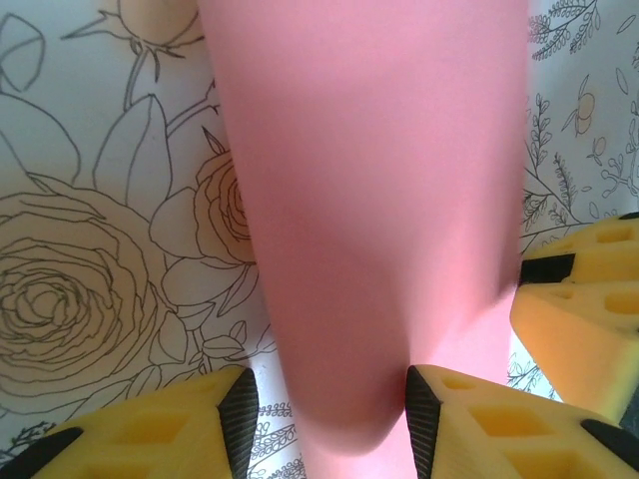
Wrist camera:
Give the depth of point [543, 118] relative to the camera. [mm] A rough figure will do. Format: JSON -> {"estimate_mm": 122}
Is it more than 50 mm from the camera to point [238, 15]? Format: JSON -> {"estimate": true}
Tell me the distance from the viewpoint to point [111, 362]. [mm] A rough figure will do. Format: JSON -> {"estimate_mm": 76}
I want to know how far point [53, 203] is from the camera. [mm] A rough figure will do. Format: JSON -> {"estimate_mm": 64}
